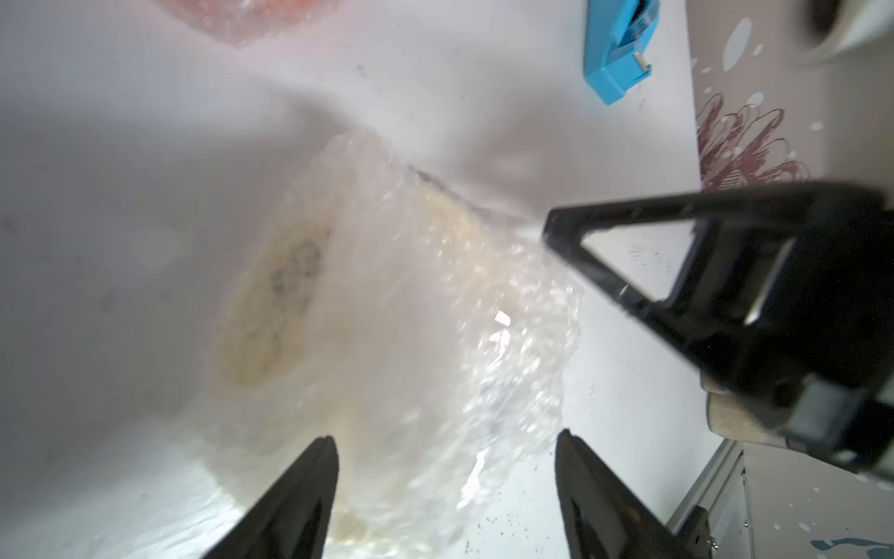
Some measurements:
Reaching the blue tape dispenser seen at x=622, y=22 means the fingers travel 6 inches to the right, 6 inches up and 11 inches forward.
